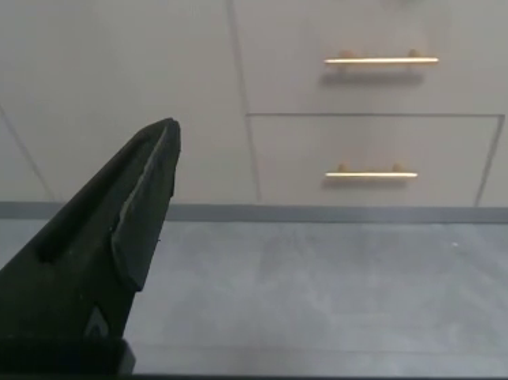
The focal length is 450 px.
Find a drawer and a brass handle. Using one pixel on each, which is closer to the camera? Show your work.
Drawer: at (439, 146), depth ≈ 77.2 cm
Brass handle: at (345, 59), depth ≈ 65.3 cm
Comparison: 65.3 < 77.2
Answer: brass handle
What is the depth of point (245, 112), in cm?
72.8
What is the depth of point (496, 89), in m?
0.69
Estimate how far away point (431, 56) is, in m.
0.65
